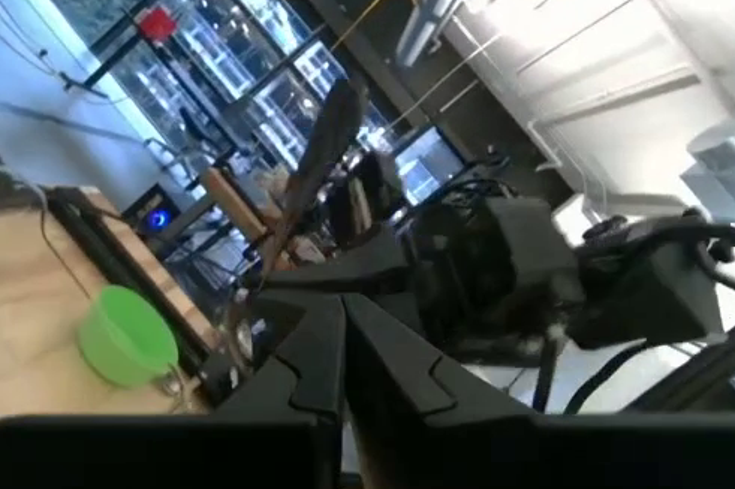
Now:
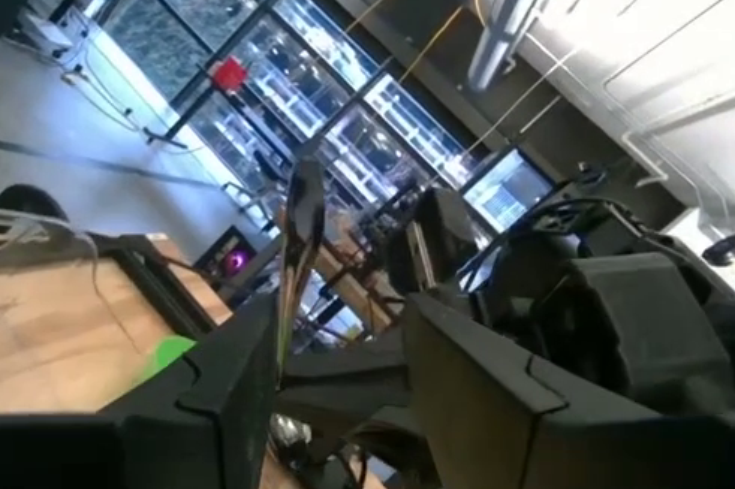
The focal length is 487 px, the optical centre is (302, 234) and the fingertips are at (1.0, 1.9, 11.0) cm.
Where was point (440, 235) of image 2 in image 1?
[377, 190]
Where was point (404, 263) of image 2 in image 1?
[342, 214]
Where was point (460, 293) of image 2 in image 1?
[394, 233]
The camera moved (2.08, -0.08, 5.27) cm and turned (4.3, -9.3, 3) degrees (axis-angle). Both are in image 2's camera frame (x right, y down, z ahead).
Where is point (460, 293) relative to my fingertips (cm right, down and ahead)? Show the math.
Same point in image 1: (394, 233)
Lens distortion: too large to triangulate
Depth ≈ 21.0 cm
Right of the camera = (x - centre x) * depth / focal length = (460 - 302) * 21.0 / 487 = 6.8 cm
Down from the camera = (y - centre y) * depth / focal length = (293 - 234) * 21.0 / 487 = 2.5 cm
From the fingertips = (right, down, depth) - fingertips = (6.8, 2.5, 21.0) - (1.0, 1.9, 11.0) = (5.8, 0.6, 10.0) cm
Between the fingers? no
